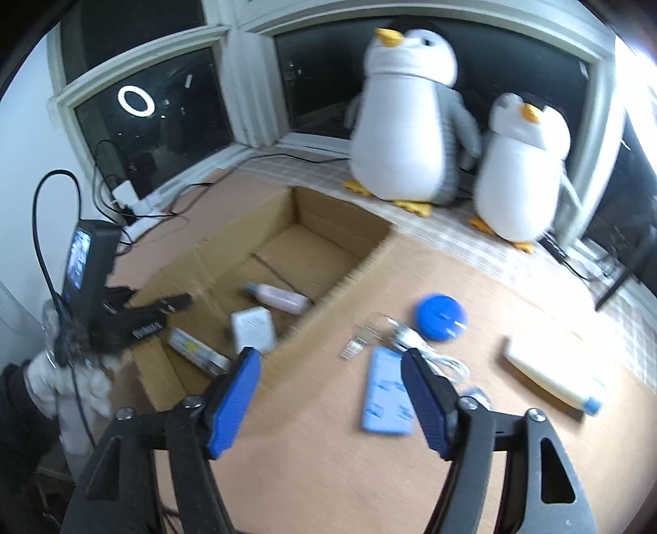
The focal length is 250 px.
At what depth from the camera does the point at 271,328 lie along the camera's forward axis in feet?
0.729

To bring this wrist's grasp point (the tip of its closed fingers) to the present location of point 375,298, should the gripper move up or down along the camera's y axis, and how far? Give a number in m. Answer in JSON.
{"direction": "up", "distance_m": 0.023}

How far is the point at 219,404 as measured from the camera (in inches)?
2.81

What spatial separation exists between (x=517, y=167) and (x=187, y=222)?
525mm

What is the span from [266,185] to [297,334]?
362 mm

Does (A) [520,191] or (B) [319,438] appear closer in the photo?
(B) [319,438]

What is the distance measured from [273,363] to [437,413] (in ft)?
0.428

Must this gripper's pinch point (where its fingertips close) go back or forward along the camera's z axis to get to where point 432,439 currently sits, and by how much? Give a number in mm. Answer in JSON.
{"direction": "back", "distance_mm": 62}

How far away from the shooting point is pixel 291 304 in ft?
0.793

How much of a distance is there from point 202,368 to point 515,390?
30.2cm

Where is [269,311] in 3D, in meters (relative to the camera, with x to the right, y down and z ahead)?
(-0.063, 0.027, 0.260)

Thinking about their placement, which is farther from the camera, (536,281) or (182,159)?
(182,159)

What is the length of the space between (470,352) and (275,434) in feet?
0.636

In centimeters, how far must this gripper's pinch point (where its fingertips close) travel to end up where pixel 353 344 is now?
10.8

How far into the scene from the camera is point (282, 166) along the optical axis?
497 millimetres

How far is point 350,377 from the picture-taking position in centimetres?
21.4

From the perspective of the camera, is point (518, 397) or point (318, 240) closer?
point (518, 397)

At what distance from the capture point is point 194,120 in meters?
0.461

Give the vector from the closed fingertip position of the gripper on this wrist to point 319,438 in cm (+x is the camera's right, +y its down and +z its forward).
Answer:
(-1.0, 9.0, 5.3)

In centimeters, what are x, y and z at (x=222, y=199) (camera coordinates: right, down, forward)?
(-20.6, -16.4, 43.6)

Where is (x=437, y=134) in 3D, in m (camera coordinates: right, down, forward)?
(0.139, -0.196, 0.266)

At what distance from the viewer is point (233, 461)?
0.559 ft

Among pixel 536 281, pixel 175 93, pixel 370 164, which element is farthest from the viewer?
pixel 175 93

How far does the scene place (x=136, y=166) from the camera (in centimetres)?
36.4

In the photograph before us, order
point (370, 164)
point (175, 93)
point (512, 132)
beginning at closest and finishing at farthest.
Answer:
point (512, 132) → point (370, 164) → point (175, 93)

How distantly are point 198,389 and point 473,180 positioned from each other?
50.1cm

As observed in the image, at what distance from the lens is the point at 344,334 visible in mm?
241
